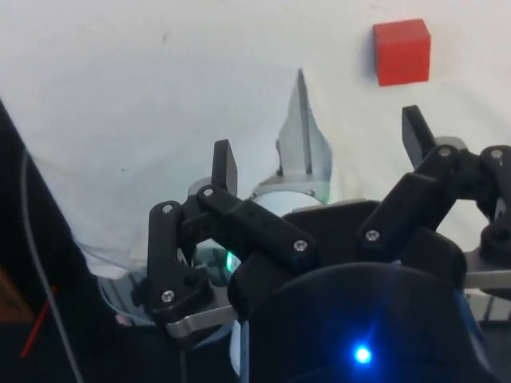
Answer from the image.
[request] How far is the cube from me, looking through this camera?
[A] 483 millimetres
[B] 340 millimetres
[reply] A
[request] Hey, how wide's the cube?
[A] 77 millimetres
[B] 55 millimetres
[reply] B
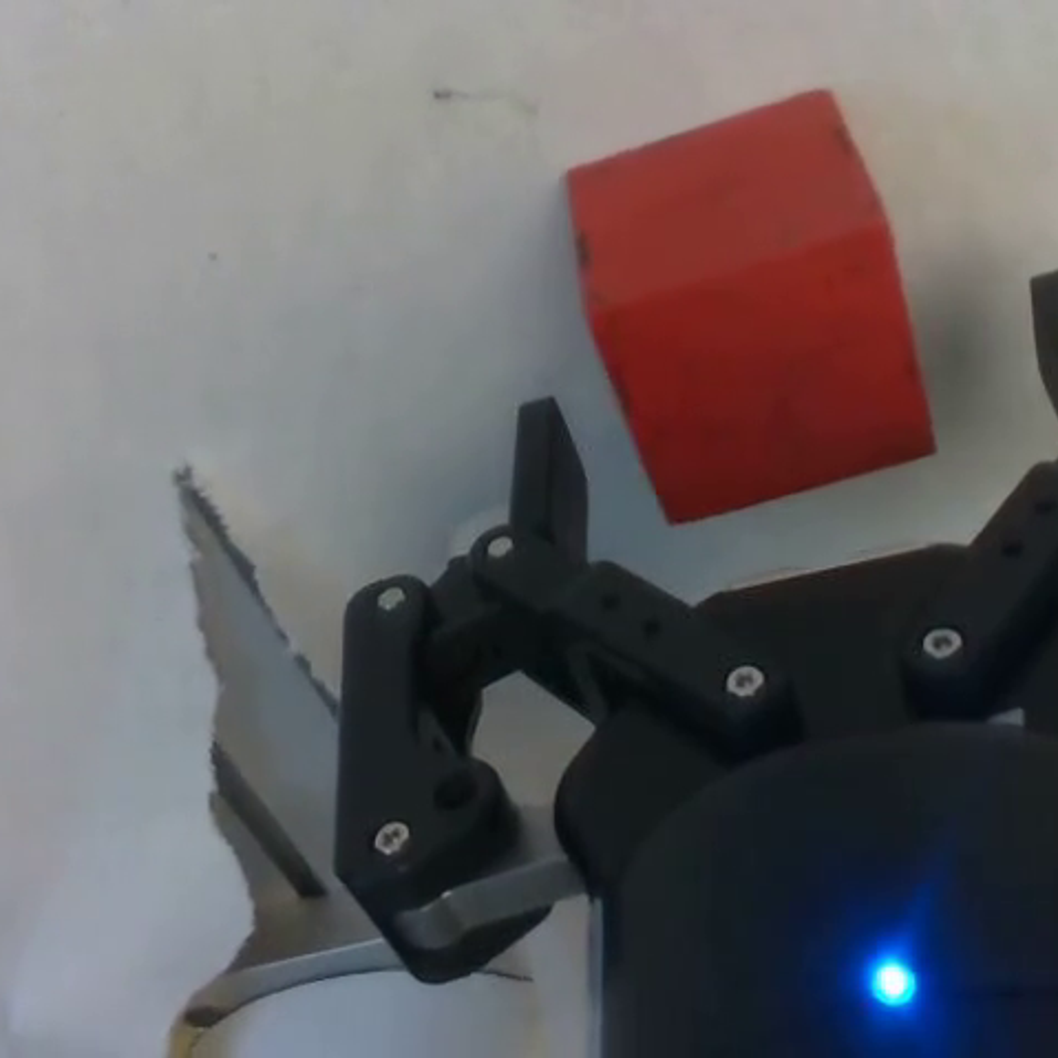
[request] How far is the cube from me, looking through this camera?
[A] 1588 millimetres
[B] 806 millimetres
[C] 409 millimetres
[D] 208 millimetres
[reply] D
